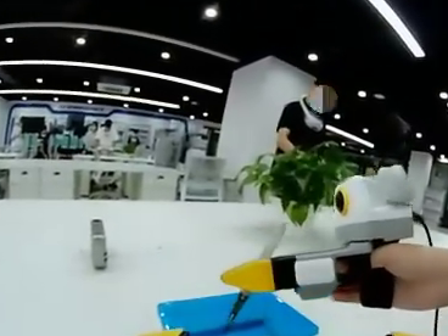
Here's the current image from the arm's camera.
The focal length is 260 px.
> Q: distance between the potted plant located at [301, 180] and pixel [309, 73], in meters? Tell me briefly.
They're about 3.56 metres apart.
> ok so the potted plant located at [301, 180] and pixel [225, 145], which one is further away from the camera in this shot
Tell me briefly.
Probably pixel [225, 145].
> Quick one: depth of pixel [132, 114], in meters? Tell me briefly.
The camera is 5.39 metres from pixel [132, 114].
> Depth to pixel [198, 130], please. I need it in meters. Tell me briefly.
Roughly 5.62 metres from the viewpoint.
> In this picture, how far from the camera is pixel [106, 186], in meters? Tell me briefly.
Roughly 4.22 metres from the viewpoint.
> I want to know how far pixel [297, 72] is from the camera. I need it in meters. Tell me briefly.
Approximately 3.35 metres.
